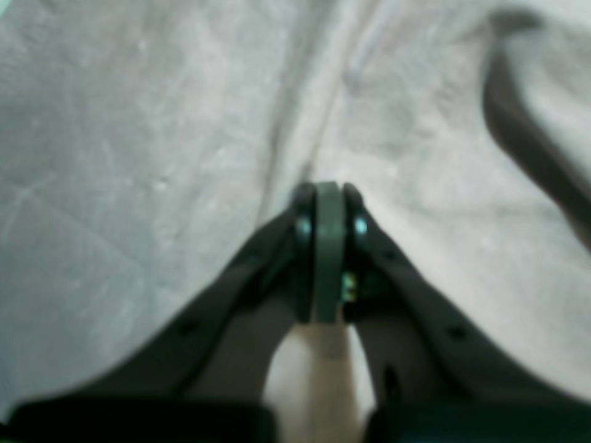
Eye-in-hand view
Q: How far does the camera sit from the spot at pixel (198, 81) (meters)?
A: 0.130
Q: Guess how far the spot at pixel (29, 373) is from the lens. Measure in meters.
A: 0.139
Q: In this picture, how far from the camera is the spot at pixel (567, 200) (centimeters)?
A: 12.1
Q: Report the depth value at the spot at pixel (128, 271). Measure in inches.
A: 5.3
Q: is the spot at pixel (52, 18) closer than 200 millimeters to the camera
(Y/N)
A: Y
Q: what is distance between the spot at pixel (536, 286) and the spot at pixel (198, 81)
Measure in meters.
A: 0.153
